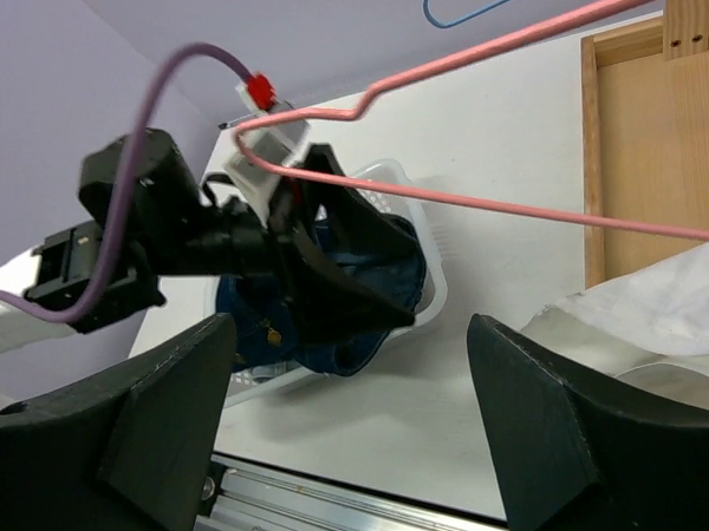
distance from camera to point column 355, row 489?
568 mm
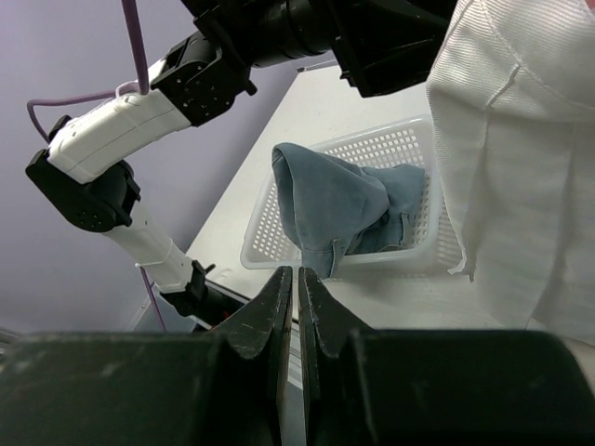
distance from camera to point column 456, row 21?
151 mm
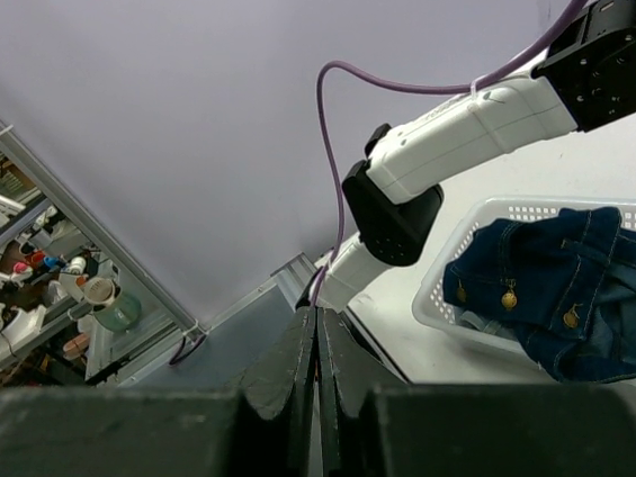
distance from camera to point column 376, row 116?
952 mm
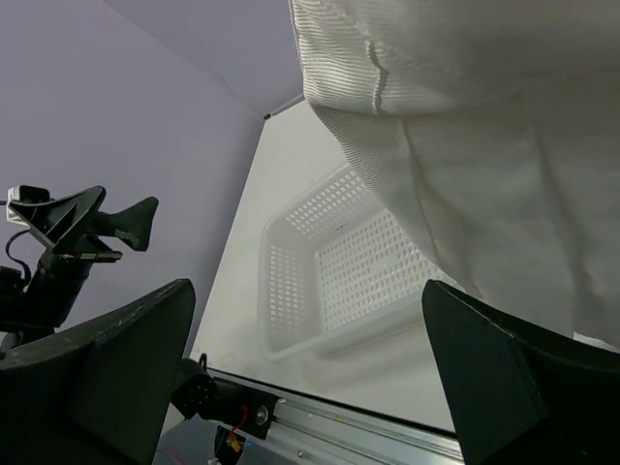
distance from camera to point column 324, row 191?
639 mm
